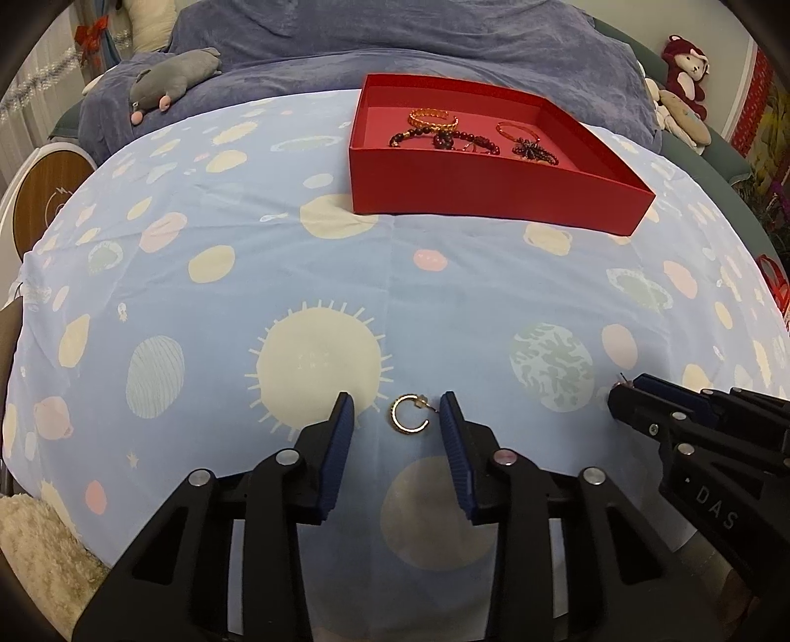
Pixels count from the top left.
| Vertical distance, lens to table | 0.126 meters |
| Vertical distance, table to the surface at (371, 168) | 0.036 meters |
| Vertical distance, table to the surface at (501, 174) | 0.037 meters |
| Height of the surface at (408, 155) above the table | 0.045 meters |
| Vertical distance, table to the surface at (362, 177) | 0.030 meters |
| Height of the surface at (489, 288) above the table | 0.000 meters |
